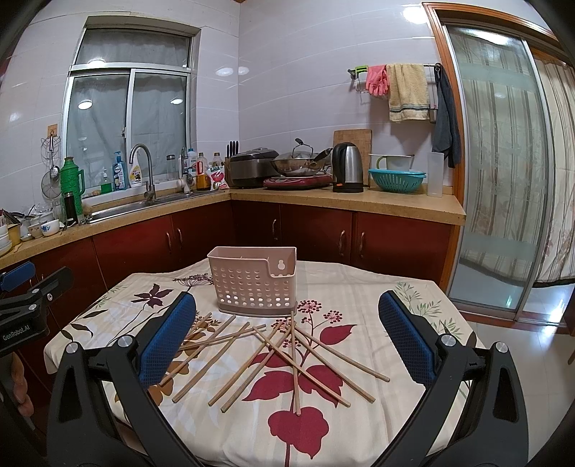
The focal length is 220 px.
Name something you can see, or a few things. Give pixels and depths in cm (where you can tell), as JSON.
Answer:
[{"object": "table", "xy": [413, 287], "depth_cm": 53.3}, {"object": "sliding glass door", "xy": [504, 162]}]

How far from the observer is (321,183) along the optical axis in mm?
1163

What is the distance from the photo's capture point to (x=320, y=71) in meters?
1.229

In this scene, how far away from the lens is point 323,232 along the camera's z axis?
2.941ft

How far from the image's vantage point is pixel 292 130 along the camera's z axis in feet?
4.955

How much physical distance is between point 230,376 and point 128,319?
32.3 cm

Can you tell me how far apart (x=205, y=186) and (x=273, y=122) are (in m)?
0.727

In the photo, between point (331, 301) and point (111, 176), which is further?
point (111, 176)

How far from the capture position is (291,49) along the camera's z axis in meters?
1.287

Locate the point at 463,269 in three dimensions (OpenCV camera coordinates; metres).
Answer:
(1.244, 0.269, 1.201)

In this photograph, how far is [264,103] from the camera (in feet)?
5.225

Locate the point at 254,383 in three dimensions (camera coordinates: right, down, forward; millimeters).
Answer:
(-55, 247, 295)

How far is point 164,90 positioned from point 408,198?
1.945m

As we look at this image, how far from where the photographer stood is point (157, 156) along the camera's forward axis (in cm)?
145.6

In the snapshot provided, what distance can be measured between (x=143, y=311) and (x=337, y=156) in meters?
0.924

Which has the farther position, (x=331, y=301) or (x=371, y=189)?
(x=371, y=189)

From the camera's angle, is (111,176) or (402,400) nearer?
(402,400)

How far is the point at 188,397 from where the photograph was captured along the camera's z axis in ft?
0.830
